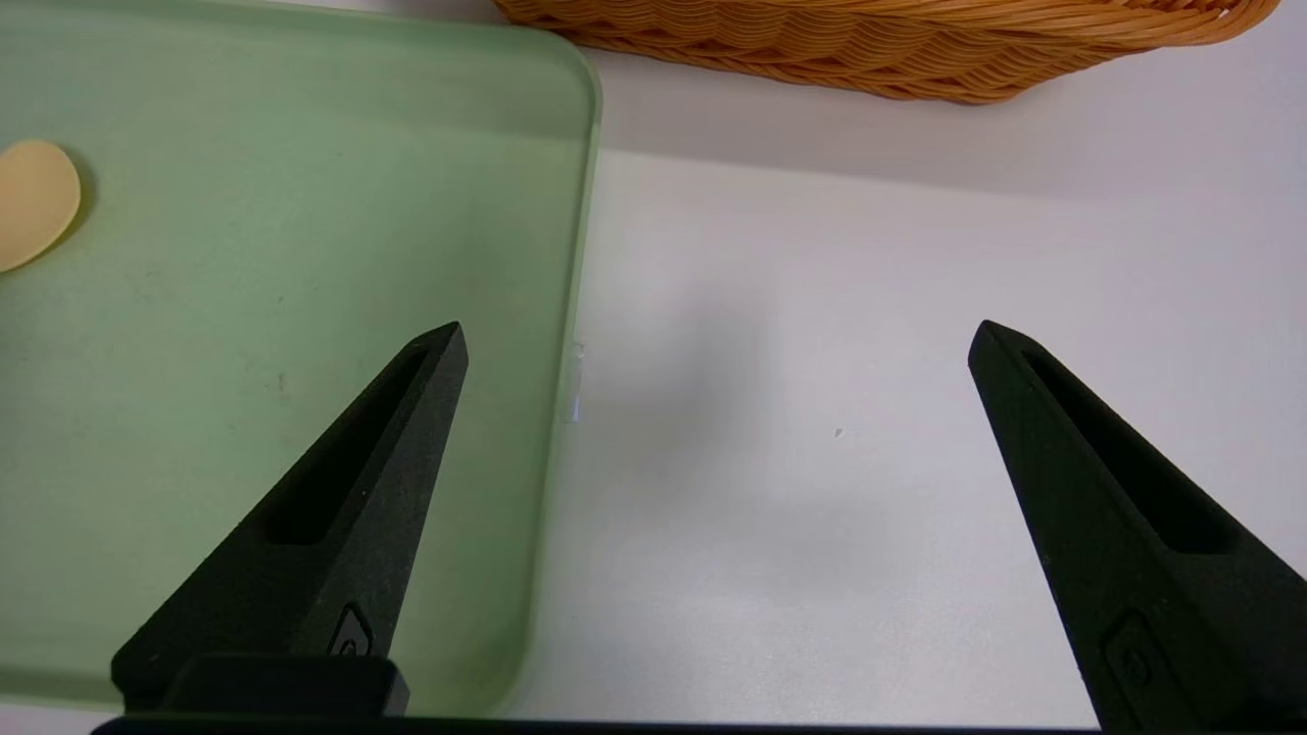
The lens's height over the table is 0.249 metres.
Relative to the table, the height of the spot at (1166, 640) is 0.180 metres.
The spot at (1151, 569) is 0.179 metres above the table.
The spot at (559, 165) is 0.000 metres above the table.
